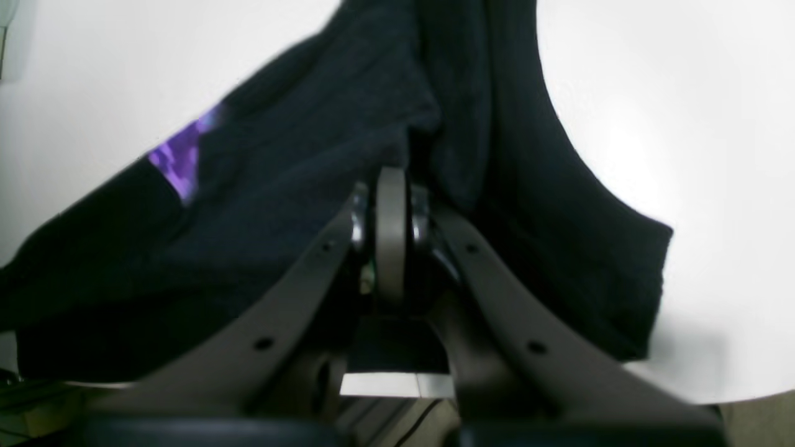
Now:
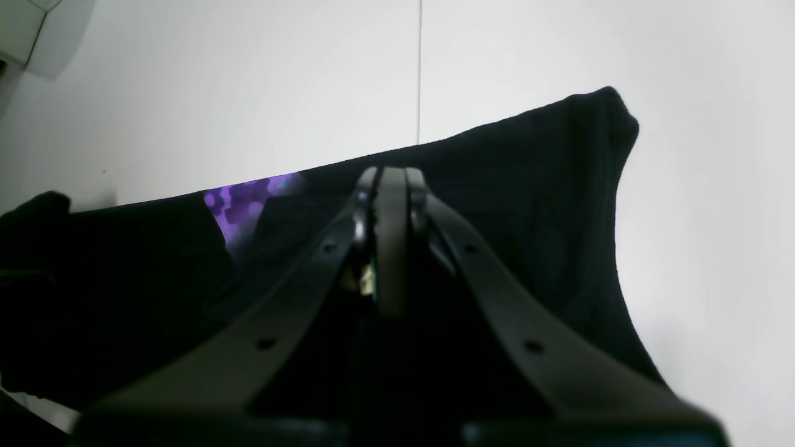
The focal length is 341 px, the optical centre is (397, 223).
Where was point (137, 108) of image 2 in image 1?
[87, 71]
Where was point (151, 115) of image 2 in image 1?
[100, 73]
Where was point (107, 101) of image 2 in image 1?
[61, 75]
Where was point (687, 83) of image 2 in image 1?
out of view
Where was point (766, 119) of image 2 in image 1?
out of view
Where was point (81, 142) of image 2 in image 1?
[54, 124]
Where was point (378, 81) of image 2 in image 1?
out of view
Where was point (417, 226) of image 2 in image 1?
on the gripper
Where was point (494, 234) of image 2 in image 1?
[435, 56]
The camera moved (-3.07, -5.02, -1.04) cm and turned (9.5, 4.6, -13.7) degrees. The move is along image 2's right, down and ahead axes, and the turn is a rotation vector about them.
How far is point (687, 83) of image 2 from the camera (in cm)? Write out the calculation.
Same point in image 1: out of view, so can't triangulate
Depth ≈ 17.1 cm
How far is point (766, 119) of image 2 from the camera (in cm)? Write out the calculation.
Same point in image 1: out of view, so can't triangulate
Depth ≈ 15.6 cm
